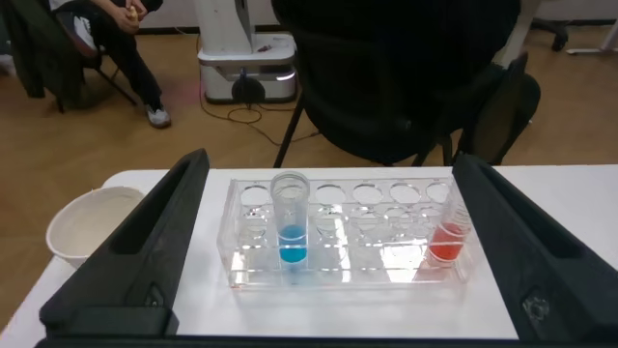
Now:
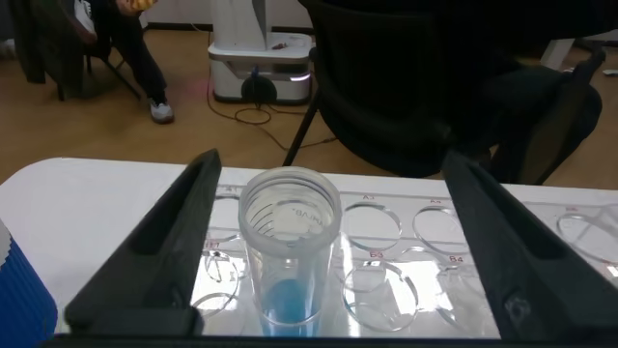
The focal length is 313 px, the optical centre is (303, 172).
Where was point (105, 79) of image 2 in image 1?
[100, 88]
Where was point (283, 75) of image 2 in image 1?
[270, 75]
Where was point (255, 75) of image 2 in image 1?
[244, 77]
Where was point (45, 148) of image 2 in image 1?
[54, 159]
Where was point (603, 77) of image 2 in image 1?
[567, 56]
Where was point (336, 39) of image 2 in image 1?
[314, 52]
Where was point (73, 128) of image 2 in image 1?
[77, 138]
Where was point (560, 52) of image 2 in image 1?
[518, 40]
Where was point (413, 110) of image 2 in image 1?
[380, 109]
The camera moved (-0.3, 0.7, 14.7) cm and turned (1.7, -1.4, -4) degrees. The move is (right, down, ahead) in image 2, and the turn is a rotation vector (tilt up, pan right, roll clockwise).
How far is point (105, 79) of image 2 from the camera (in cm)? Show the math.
In image 1: (100, 88)
Lens distortion: small
With the camera's turn undone = (100, 88) rotated by (-1.7, 1.4, 4) degrees = (118, 86)
Shift in x = 118 - 105 = 13 px
Pixels from centre = 118 - 303 = -185 px
Depth = (focal length * move right - pixels from centre * move ahead) / shift = (313 * (-0.3) - (-185) * 14.7) / 13 = (-93.9 - (-2719.5)) / 13 = 2625.6 / 13 = 202.0 cm
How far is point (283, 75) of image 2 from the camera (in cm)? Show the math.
In image 1: (270, 75)
Lens distortion: small
With the camera's turn undone = (270, 75) rotated by (-1.7, 1.4, 4) degrees = (284, 83)
Shift in y = 83 - 75 = 8 px, too small to triangulate
Depth by eye: about 172.5 cm
